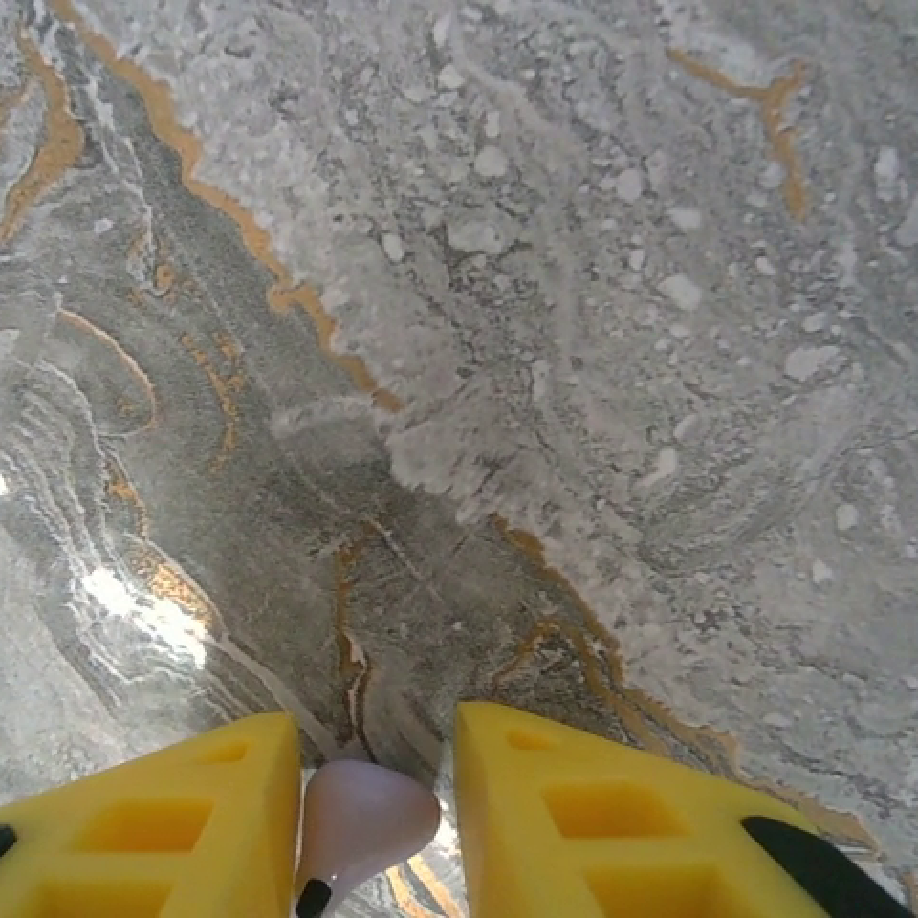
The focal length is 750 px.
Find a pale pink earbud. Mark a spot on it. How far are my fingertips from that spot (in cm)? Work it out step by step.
Where the fingertips would meet: at (376, 742), depth ≈ 9.3 cm
Pale pink earbud: at (368, 817), depth ≈ 8.8 cm
Forward = object depth − fingertip depth = 8.8 − 9.3 = -0.5 cm
Right of the fingertips ≈ -0.1 cm
Down from the fingertips ≈ 0.7 cm
Distance = √(forward² + right² + down²) = √((-0.5)² + (-0.1)² + 0.7²) = 0.9 cm
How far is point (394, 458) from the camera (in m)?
0.09
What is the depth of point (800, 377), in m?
0.08
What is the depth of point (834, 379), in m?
0.08
